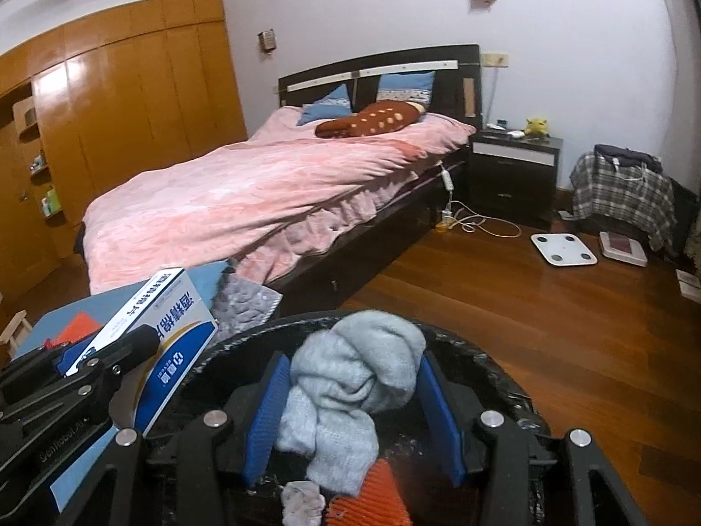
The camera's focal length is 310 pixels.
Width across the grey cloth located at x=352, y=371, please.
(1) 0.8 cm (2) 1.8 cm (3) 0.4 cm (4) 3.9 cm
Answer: (4) 3.9 cm
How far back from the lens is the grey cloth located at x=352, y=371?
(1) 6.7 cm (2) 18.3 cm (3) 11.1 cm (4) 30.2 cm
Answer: (3) 11.1 cm
